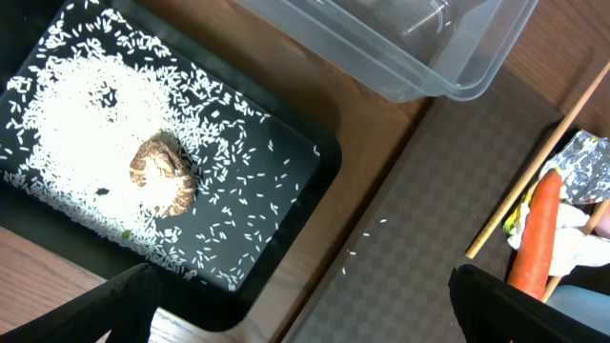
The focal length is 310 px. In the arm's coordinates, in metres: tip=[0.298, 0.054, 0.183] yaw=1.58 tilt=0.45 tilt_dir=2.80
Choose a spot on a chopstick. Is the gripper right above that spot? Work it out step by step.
Chopstick: pixel (492, 224)
Spot straight below the gripper: (271, 201)
Gap right in the image ≈ 0.220 m
Gap up in the image ≈ -0.024 m
Image right, in the arm's axes = (cos(yaw), sin(yaw)) = (cos(1.58), sin(1.58)) = (-0.009, 1.000)
Image up, in the arm's axes = (-sin(yaw), cos(yaw)) = (-1.000, -0.009)
Move = gap right × image right + gap up × image up = 0.220 × (-0.009, 1.000) + (-0.024) × (-1.000, -0.009) = (0.022, 0.220) m
New position = tip + move = (0.298, 0.054) + (0.022, 0.220) = (0.320, 0.274) m
Length of the move = √(0.022² + 0.220²) = 0.221 m
Lined up (within 0.02 m)? 0.221 ≥ 0.02, so no
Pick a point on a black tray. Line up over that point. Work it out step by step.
Black tray: pixel (213, 308)
Spot straight below the gripper: (271, 201)
Gap right in the image ≈ -0.052 m
Gap up in the image ≈ -0.094 m
Image right, in the arm's axes = (cos(yaw), sin(yaw)) = (cos(1.58), sin(1.58)) = (-0.009, 1.000)
Image up, in the arm's axes = (-sin(yaw), cos(yaw)) = (-1.000, -0.009)
Move = gap right × image right + gap up × image up = -0.052 × (-0.009, 1.000) + (-0.094) × (-1.000, -0.009) = (0.094, -0.051) m
New position = tip + move = (0.298, 0.054) + (0.094, -0.051) = (0.392, 0.003) m
Length of the move = √(0.094² + (-0.051)²) = 0.107 m
Lined up before the move (within 0.02 m)? 0.107 ≥ 0.02, so no
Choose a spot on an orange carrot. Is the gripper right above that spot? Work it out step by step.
Orange carrot: pixel (528, 276)
Spot straight below the gripper: (271, 201)
Gap right in the image ≈ 0.249 m
Gap up in the image ≈ -0.073 m
Image right, in the arm's axes = (cos(yaw), sin(yaw)) = (cos(1.58), sin(1.58)) = (-0.009, 1.000)
Image up, in the arm's axes = (-sin(yaw), cos(yaw)) = (-1.000, -0.009)
Move = gap right × image right + gap up × image up = 0.249 × (-0.009, 1.000) + (-0.073) × (-1.000, -0.009) = (0.071, 0.250) m
New position = tip + move = (0.298, 0.054) + (0.071, 0.250) = (0.369, 0.304) m
Length of the move = √(0.071² + 0.250²) = 0.260 m
Lined up (within 0.02 m)? 0.260 ≥ 0.02, so no
